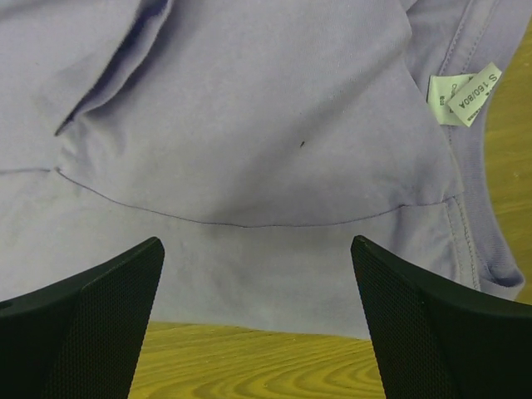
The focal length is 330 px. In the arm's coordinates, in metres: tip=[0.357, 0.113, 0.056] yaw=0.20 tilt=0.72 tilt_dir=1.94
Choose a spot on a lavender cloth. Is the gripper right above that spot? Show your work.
Lavender cloth: at (253, 133)
Where the gripper would land: (267, 223)
Offset right in the picture: about -0.007 m
Offset up in the picture: about 0.051 m
Picture right, in the arm's axes = (cos(yaw), sin(yaw)) = (cos(0.20), sin(0.20)) = (0.980, 0.199)
Picture up, in the arm's axes = (-sin(yaw), cos(yaw)) = (-0.199, 0.980)
Move = offset right * picture right + offset up * picture up = -0.007 * (0.980, 0.199) + 0.051 * (-0.199, 0.980) = (-0.017, 0.049) m
Target = tip + move = (0.357, 0.113) + (-0.017, 0.049) = (0.340, 0.162) m
Length of the move = sqrt((-0.017)^2 + 0.049^2) = 0.052 m
Lined up (within 0.02 m)? 0.052 >= 0.02, so no
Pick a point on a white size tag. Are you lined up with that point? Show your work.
White size tag: at (470, 99)
Where the gripper would land: (267, 223)
Offset right in the picture: about 0.100 m
Offset up in the picture: about 0.066 m
Picture right, in the arm's axes = (cos(yaw), sin(yaw)) = (cos(0.20), sin(0.20)) = (0.980, 0.199)
Picture up, in the arm's axes = (-sin(yaw), cos(yaw)) = (-0.199, 0.980)
Move = offset right * picture right + offset up * picture up = 0.100 * (0.980, 0.199) + 0.066 * (-0.199, 0.980) = (0.085, 0.085) m
Target = tip + move = (0.357, 0.113) + (0.085, 0.085) = (0.442, 0.198) m
Length of the move = sqrt(0.085^2 + 0.085^2) = 0.120 m
Lined up (within 0.02 m)? 0.120 >= 0.02, so no
